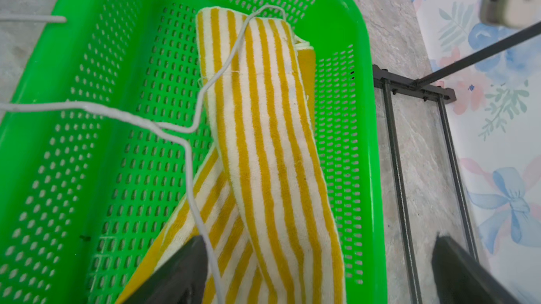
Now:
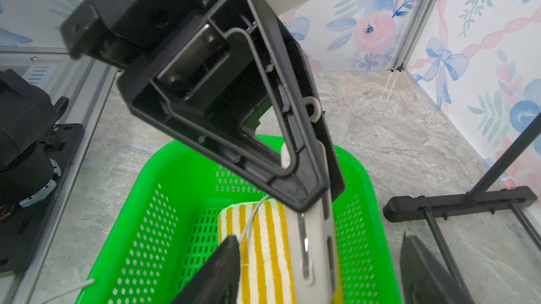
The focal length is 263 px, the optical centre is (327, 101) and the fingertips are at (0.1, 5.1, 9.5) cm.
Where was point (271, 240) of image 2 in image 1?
[264, 57]
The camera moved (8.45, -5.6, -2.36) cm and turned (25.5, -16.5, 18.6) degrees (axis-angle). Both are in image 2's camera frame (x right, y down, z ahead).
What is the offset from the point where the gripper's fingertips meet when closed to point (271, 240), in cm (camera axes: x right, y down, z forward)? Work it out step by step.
Same point in image 1: (264, 57)
Lens distortion: small
Corrected for the turn = (264, 57) rotated by (-25.5, 16.5, -18.6) degrees = (349, 185)
Parallax in x = 349 - 271 = 78 px
Pixels from centre = 349 - 327 = 22 px
Depth = (focal length * move right - pixels from centre * move ahead) / parallax = (263 * 8.45 - 22 * (-2.36)) / 78 = (2222.35 - (-51.92)) / 78 = 2274.27 / 78 = 29.2 cm
Right of the camera ~ -6.2 cm
Down from the camera ~ 14.4 cm
Offset = (right, down, depth) - fingertips = (-6.2, 14.4, 29.2) - (0.1, 5.1, 9.5) = (-6.3, 9.3, 19.7) cm
Between the fingers? no
